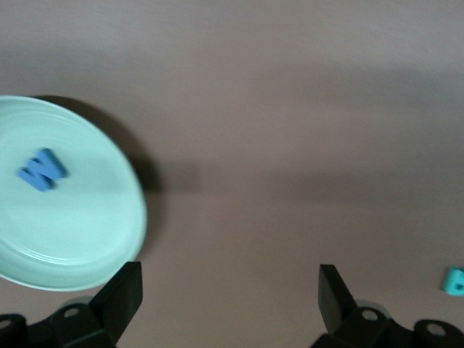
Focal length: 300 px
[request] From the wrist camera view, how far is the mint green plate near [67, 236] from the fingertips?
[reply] 9.2 inches
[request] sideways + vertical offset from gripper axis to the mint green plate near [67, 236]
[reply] left 7.1 inches, down 1.0 inches
